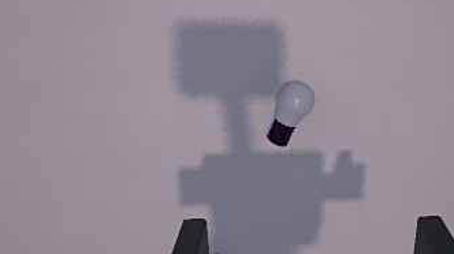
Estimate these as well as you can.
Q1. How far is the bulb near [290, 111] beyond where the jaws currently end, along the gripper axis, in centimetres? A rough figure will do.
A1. 10

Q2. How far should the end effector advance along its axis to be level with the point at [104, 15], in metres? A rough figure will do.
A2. 0.11

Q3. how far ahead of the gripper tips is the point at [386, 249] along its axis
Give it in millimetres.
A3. 123

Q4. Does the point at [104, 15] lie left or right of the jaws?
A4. left

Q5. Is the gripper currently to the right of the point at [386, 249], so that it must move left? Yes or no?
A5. no

